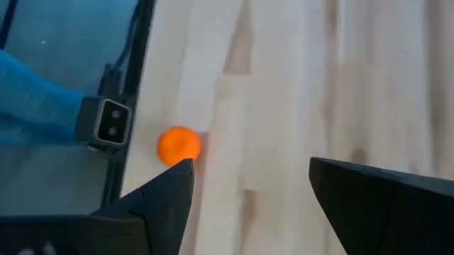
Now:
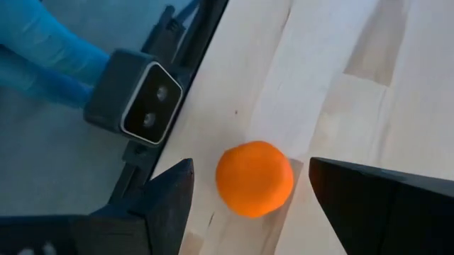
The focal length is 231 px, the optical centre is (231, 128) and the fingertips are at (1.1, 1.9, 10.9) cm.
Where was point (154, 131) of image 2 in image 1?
[118, 136]
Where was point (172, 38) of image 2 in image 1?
[114, 80]
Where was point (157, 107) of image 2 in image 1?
[115, 123]
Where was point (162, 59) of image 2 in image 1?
[111, 95]
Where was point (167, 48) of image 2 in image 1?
[113, 88]
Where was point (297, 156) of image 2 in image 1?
[205, 129]
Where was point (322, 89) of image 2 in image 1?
[211, 87]
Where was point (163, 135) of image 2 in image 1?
[125, 138]
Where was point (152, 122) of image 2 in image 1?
[115, 132]
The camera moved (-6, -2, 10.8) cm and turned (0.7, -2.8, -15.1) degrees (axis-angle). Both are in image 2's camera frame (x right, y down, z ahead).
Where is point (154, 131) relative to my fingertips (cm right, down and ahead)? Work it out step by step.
Match in image 1: (118, 136)
Lens distortion: small, but the shift is too small to rely on once the turn is undone
Depth by eye ≈ 14.1 cm
Right of the camera = (x − centre x) × depth / focal length = (154 − 231) × 14.1 / 231 = -4.7 cm
Down from the camera = (y − centre y) × depth / focal length = (131 − 128) × 14.1 / 231 = 0.2 cm
From the fingertips = (right, down, depth) − fingertips = (-4.7, 0.2, 14.1) − (1.1, 1.9, 10.9) = (-5.8, -1.7, 3.2) cm
Between the fingers? no
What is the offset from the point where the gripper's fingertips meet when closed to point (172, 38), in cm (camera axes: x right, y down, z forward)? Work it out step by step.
Match in image 1: (114, 80)
Lens distortion: small
Corrected for the turn = (114, 80) rotated by (-0.7, 2.8, 15.1) degrees = (144, 57)
Parallax in x = 144 − 172 = -28 px
Pixels from centre = 144 − 231 = -87 px
Depth = (focal length × move right − pixels from centre × move ahead) / parallax = (231 × (-6) − (-87) × 10.8) / (-28) = (-1386 − (-939.6)) / (-28) = -446.4 / (-28) = 15.9 cm
Right of the camera = (x − centre x) × depth / focal length = (172 − 231) × 15.9 / 231 = -4.1 cm
Down from the camera = (y − centre y) × depth / focal length = (38 − 128) × 15.9 / 231 = -6.2 cm
From the fingertips = (right, down, depth) − fingertips = (-4.1, -6.2, 15.9) − (1.1, 1.9, 10.9) = (-5.2, -8.1, 5.0) cm
Between the fingers? no
